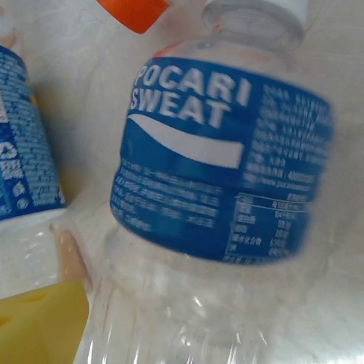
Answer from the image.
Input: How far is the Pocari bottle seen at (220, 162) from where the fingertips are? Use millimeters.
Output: 46 mm
